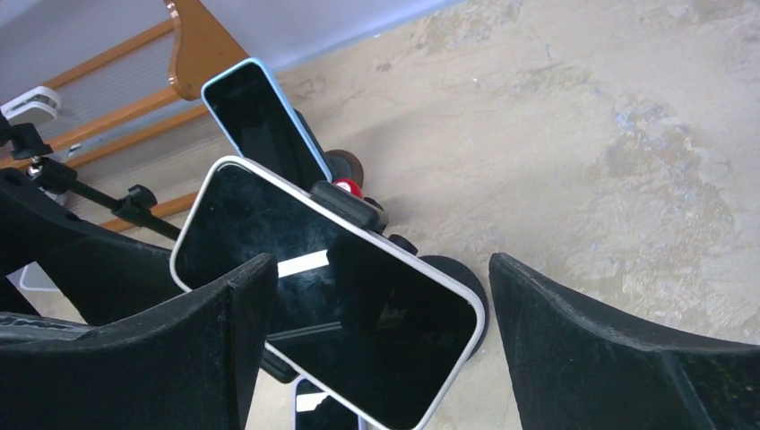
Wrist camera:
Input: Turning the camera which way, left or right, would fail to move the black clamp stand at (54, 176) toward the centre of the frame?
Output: right
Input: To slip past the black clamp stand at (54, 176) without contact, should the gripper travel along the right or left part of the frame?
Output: right
